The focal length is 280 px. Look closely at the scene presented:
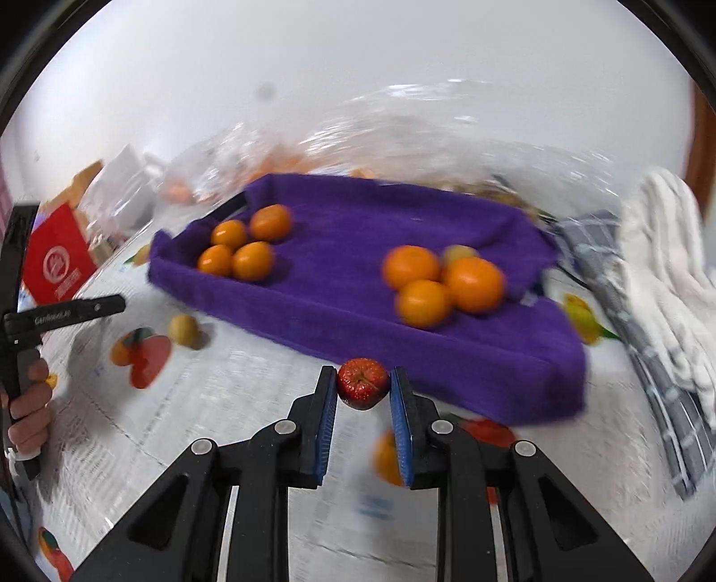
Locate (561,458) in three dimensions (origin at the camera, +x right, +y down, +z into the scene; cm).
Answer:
(11.7, 9.0, 11.3)

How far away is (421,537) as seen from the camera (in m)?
0.096

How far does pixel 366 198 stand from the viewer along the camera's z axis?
0.302 meters

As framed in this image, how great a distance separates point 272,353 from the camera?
176 mm

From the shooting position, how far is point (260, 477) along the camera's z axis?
55mm

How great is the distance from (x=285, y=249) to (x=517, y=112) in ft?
1.195

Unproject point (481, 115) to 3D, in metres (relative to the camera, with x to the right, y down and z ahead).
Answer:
(0.148, -0.238, 0.262)

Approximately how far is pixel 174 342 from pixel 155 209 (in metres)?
0.439

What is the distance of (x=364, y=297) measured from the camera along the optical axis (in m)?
0.207

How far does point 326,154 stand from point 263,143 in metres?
0.107

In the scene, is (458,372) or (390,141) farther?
(390,141)

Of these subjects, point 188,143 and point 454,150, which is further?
point 188,143

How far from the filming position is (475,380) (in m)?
0.136

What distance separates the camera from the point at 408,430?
0.077 metres

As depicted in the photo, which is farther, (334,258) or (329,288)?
(334,258)

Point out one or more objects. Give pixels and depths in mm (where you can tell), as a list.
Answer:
- white cloth [662, 251]
- checked cloth [632, 326]
- small red apple [363, 384]: 108 mm

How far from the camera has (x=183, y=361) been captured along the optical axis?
0.169 meters

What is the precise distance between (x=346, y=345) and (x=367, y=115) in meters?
0.326
